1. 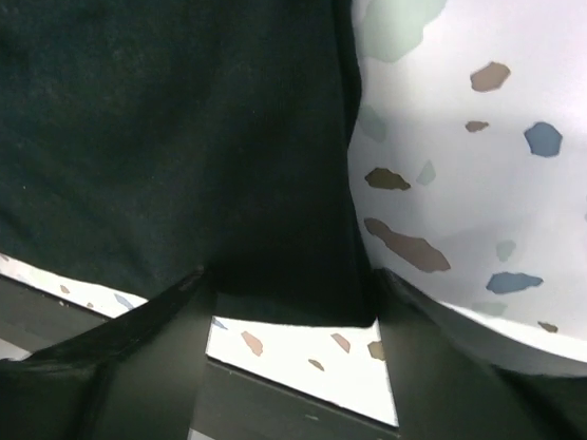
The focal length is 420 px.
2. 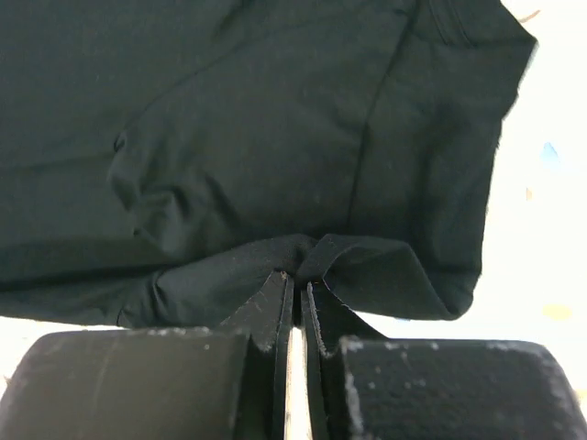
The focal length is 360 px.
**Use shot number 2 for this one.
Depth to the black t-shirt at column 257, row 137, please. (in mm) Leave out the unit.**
241

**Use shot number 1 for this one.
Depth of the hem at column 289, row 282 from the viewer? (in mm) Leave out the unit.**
158

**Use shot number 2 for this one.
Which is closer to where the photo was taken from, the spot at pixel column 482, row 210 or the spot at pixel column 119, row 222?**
spot at pixel column 482, row 210

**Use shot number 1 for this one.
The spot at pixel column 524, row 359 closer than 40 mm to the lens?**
no

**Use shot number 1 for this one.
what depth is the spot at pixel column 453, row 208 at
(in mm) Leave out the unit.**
120

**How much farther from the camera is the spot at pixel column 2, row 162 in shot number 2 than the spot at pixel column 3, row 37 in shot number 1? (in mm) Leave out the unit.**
146

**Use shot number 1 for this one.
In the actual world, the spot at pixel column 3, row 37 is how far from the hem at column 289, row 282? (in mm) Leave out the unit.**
137

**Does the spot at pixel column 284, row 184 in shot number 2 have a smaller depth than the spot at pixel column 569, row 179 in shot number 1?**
no

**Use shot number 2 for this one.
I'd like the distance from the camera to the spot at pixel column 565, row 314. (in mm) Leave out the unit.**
228

